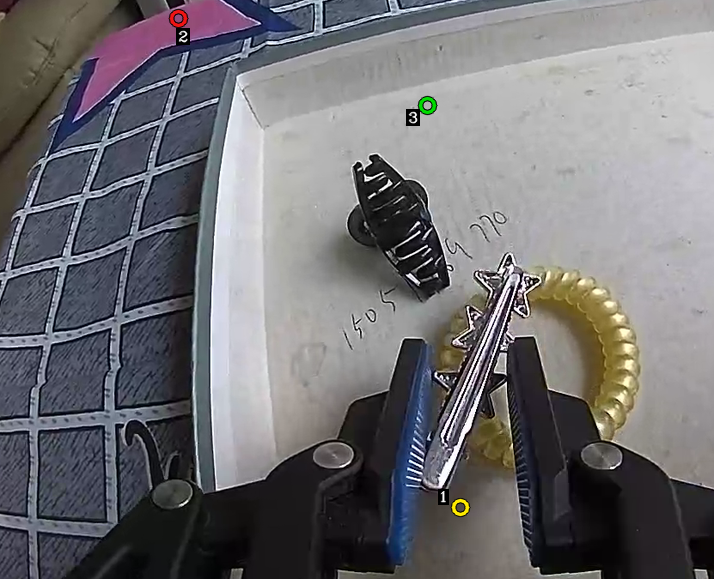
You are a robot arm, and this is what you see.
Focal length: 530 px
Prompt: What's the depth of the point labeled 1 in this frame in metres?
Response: About 0.123 meters from the camera.

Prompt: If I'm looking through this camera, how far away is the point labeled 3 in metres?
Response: 0.200 meters from the camera.

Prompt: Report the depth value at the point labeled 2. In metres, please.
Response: Around 0.315 meters.

